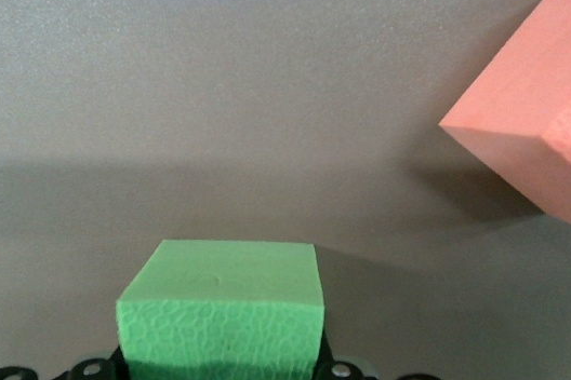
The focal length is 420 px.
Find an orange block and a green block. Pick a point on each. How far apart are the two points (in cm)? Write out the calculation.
Orange block: pixel (527, 117), depth ≈ 10.8 cm
Green block: pixel (222, 317), depth ≈ 10.9 cm
Offset across the image ≈ 9.5 cm
Depth offset = 10.9 − 10.8 = 0.1 cm
Straight-line distance = √(offset across the image² + depth offset²) = √(9.5² + 0.1²) = 9.5 cm
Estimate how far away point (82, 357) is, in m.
0.176
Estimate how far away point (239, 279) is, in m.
0.124
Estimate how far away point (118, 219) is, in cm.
16.5
